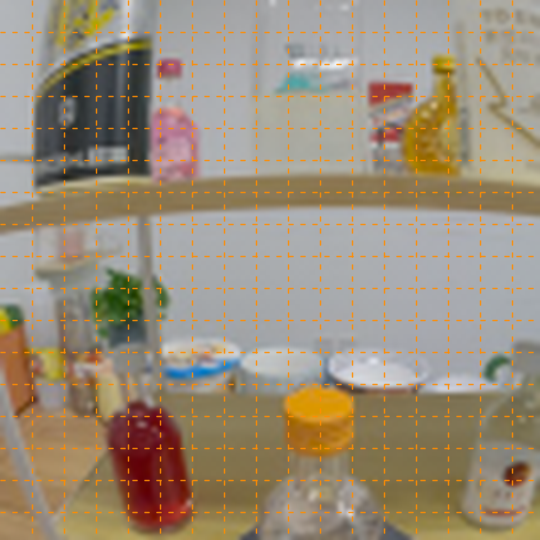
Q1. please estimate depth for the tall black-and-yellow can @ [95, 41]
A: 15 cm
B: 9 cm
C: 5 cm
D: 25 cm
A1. A

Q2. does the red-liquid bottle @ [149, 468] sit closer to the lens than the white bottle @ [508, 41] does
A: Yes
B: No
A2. B

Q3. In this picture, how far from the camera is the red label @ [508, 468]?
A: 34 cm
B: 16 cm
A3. B

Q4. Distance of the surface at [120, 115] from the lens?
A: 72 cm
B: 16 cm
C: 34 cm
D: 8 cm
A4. B

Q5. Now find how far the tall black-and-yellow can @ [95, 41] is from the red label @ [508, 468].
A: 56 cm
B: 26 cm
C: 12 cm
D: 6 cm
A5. B

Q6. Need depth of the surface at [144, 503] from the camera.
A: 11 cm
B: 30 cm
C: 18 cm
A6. C

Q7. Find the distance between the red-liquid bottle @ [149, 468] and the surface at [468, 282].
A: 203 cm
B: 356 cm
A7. A

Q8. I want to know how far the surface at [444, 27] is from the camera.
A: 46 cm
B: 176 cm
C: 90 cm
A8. B

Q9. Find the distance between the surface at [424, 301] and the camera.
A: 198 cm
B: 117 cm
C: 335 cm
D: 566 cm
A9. A

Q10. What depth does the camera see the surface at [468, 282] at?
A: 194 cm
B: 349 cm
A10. A

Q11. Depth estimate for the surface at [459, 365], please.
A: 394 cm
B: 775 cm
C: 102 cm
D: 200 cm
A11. D

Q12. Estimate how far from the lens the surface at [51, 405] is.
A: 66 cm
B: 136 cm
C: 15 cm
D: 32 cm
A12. A

